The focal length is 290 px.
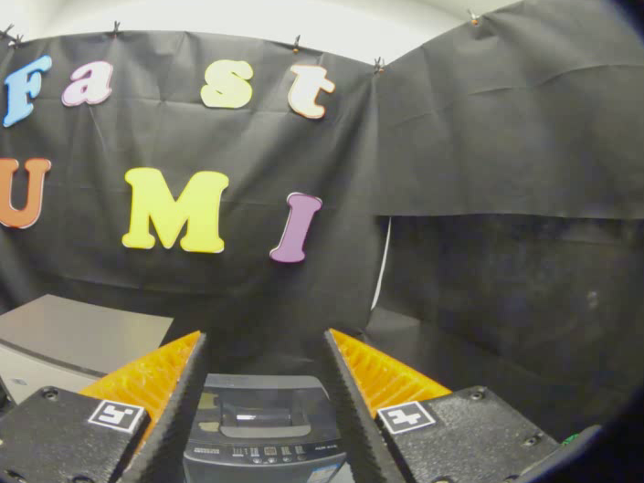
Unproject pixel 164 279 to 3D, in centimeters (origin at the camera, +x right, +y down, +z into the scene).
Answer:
(-22.2, 6.7, 37.6)

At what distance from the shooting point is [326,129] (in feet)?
1.414

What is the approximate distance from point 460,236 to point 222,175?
426mm

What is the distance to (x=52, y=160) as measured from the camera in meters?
0.267

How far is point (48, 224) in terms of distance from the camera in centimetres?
28.6

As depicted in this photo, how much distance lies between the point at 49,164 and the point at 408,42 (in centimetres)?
72.9

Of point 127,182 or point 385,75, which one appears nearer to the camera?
point 127,182

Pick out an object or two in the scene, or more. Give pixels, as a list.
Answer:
- grey-topped white box (71, 341)

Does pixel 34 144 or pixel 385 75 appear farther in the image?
pixel 385 75

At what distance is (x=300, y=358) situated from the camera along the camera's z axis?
497 millimetres

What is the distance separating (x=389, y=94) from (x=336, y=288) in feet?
1.383

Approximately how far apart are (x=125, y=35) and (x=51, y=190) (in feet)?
1.009

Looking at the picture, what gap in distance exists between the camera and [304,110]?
40.5cm

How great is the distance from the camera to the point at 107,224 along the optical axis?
1.064 feet

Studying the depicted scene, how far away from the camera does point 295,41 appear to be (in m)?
0.374

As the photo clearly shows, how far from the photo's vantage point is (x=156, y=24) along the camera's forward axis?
0.915 ft

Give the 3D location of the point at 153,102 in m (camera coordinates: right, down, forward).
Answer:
(-0.225, -0.220, 0.314)
